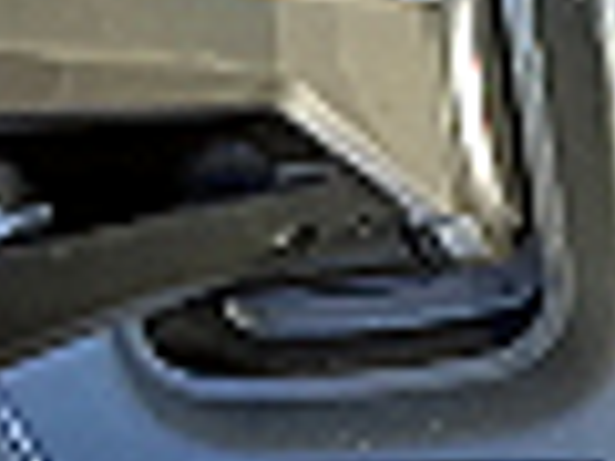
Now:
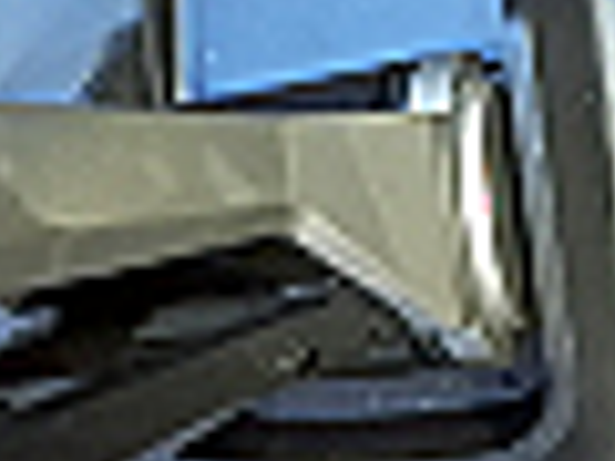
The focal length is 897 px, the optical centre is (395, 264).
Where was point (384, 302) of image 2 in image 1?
[381, 188]
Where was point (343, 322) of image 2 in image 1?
[336, 202]
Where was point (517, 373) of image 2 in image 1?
[516, 281]
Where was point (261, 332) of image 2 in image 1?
[255, 199]
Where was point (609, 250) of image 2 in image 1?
[603, 151]
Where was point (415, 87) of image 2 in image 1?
out of view
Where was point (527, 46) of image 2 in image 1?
out of view
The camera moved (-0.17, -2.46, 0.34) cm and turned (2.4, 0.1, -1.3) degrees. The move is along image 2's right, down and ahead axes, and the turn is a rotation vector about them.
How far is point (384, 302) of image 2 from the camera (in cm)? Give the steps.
In image 1: (381, 188)
Lens distortion: small
With the camera's turn undone = (381, 188) rotated by (-2.4, -0.1, 1.3) degrees = (381, 225)
Shift in y = 225 - 302 = -77 px
Pixels from centre = 225 - 264 = -39 px
Depth = (focal length × move down - pixels from centre × move ahead) / shift = (897 × (-2.46) - (-39) × 0.34) / (-77) = (-2206.62 - (-13.26)) / (-77) = -2193.36 / (-77) = 28.5 cm
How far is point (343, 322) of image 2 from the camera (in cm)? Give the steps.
In image 1: (336, 202)
Lens distortion: small
With the camera's turn undone = (336, 202) rotated by (-2.4, -0.1, 1.3) degrees = (336, 238)
Shift in y = 238 - 322 = -84 px
Pixels from centre = 238 - 264 = -26 px
Depth = (focal length × move down - pixels from centre × move ahead) / shift = (897 × (-2.46) - (-26) × 0.34) / (-84) = (-2206.62 - (-8.84)) / (-84) = -2197.78 / (-84) = 26.2 cm
